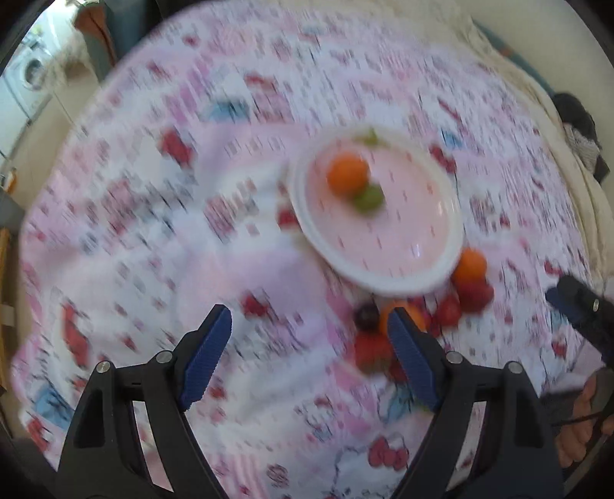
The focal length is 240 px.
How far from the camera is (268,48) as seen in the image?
288 millimetres

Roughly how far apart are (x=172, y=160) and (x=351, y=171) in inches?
6.70

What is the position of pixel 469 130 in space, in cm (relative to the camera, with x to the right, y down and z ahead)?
(28.8, -20.7, 31.3)

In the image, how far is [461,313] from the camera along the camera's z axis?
193 millimetres

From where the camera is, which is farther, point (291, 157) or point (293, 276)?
point (291, 157)

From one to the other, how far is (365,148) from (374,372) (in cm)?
23.8

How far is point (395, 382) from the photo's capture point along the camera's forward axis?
0.166 metres

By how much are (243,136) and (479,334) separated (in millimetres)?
336

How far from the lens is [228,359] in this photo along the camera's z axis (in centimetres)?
15.8

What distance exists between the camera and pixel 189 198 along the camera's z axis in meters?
0.199

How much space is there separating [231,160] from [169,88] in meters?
0.143

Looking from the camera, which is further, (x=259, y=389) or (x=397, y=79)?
(x=397, y=79)

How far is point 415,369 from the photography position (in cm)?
7.4

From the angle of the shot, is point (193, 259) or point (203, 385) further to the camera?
point (193, 259)

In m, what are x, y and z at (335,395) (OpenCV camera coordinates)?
(0.021, 0.116, 0.157)

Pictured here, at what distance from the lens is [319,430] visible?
0.446ft

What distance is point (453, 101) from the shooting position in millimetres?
341
